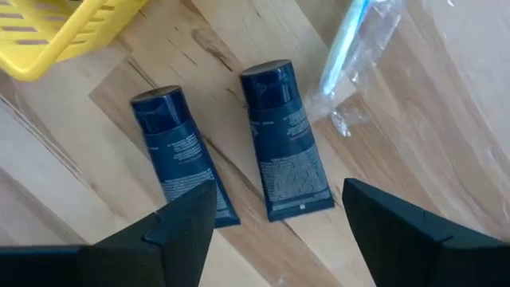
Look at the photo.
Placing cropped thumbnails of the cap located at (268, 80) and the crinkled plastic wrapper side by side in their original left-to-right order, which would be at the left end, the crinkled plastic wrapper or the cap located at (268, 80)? The cap
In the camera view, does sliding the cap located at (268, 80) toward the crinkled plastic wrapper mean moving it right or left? Right
